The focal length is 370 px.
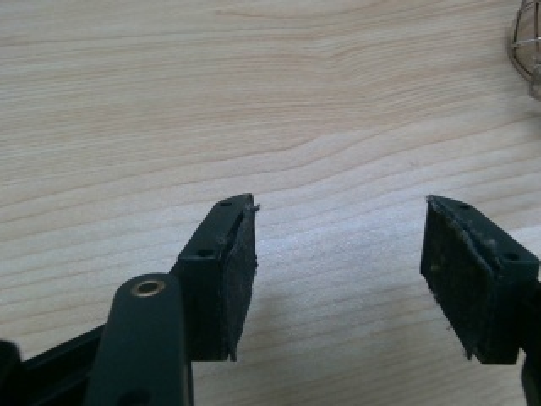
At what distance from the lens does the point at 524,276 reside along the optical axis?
64 millimetres

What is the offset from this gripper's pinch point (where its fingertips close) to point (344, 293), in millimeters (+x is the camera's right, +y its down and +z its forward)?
(3, 23, 6)

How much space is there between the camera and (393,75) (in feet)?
0.540

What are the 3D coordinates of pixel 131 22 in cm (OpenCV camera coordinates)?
(-7.3, -9.5, 19.8)

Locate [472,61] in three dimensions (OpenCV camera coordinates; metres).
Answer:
(0.096, -0.067, 0.165)

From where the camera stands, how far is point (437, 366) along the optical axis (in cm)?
10.4

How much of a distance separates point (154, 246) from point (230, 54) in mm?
102

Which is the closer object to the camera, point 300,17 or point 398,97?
point 398,97

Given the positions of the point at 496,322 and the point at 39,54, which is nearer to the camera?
the point at 496,322

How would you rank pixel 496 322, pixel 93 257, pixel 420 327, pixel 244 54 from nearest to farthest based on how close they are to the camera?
1. pixel 496 322
2. pixel 420 327
3. pixel 93 257
4. pixel 244 54

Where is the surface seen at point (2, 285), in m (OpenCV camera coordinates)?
(-0.089, 0.027, 0.130)

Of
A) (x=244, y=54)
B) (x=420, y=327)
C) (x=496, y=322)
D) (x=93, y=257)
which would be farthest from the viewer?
(x=244, y=54)

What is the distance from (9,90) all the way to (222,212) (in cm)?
14.9

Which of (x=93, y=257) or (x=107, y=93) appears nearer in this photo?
(x=93, y=257)

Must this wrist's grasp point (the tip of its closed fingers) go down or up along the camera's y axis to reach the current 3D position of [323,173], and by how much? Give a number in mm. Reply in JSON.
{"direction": "up", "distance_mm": 18}

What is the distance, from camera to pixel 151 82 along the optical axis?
17.4cm

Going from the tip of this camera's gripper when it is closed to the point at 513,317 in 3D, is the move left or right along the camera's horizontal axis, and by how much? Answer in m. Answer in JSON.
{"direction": "right", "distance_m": 0.026}

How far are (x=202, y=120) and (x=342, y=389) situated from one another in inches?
4.58

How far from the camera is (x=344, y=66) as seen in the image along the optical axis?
170mm

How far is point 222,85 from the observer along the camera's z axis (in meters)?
0.169

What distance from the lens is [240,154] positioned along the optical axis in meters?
0.149

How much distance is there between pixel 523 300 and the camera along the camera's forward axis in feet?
0.215

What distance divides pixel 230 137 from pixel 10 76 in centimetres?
11.5

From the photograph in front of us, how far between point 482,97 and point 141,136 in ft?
0.489

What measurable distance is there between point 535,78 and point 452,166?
0.056 m

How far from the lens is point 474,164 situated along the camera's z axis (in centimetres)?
13.7

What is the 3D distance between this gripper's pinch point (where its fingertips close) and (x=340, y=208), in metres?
0.023
